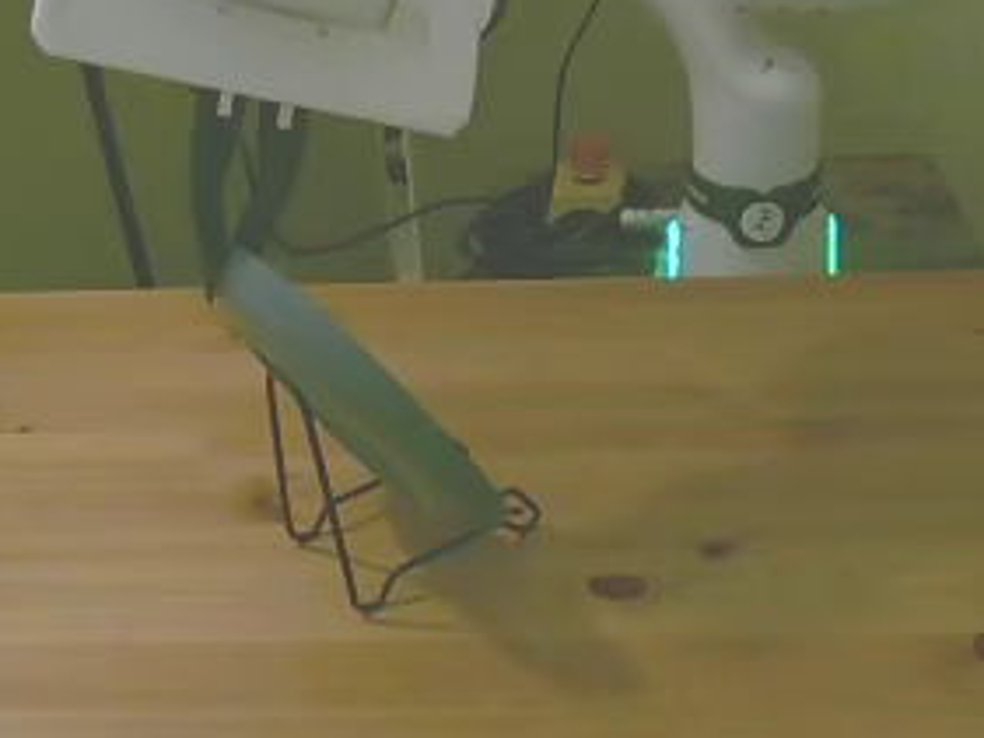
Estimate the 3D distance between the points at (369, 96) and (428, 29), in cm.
4.2
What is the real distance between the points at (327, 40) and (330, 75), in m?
0.01
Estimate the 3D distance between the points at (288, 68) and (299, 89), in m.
0.01
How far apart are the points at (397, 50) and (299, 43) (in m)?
0.04
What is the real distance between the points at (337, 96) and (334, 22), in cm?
3.3
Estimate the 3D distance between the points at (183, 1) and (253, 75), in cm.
4.2
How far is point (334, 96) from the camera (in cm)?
62.2
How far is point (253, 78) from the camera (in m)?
0.61
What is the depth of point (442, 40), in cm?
63.0
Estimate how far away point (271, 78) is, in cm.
61.0
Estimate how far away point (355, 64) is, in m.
0.62
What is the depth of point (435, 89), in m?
0.64
